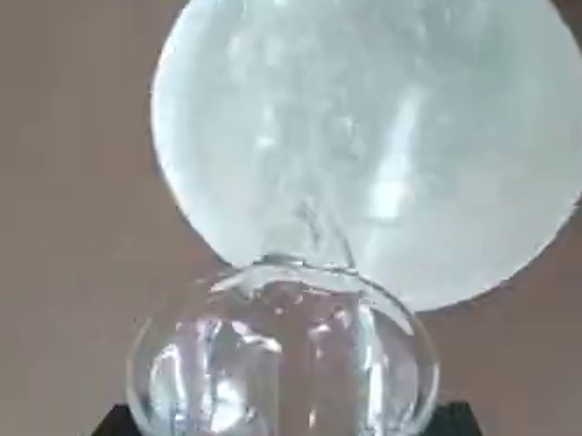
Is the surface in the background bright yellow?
No, it's brown.
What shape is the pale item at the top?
It is round.
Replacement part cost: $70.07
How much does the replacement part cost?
The replacement part costs $70.07.
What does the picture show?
A clear, shiny, rounded object is in front of a pale round item on a brown surface, with dark tips at the bottom edge.
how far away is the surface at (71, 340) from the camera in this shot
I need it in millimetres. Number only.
317
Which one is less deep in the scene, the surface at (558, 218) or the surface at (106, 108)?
surface at (558, 218)
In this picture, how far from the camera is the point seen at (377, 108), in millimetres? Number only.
188
